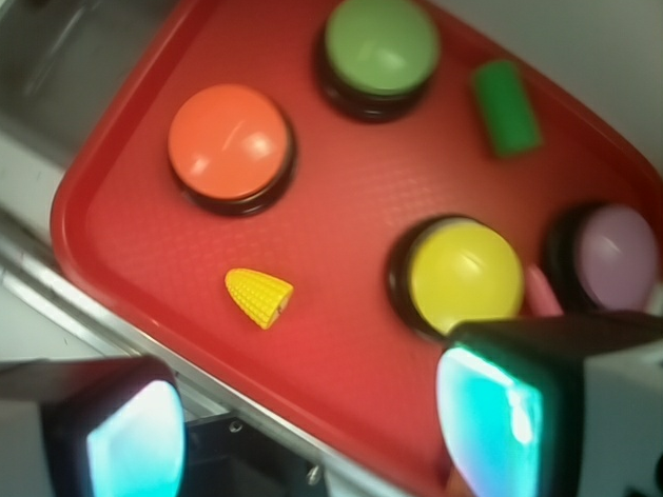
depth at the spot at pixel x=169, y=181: 23.8 cm.
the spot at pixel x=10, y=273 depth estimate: 21.8 cm.
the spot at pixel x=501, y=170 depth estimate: 26.8 cm.
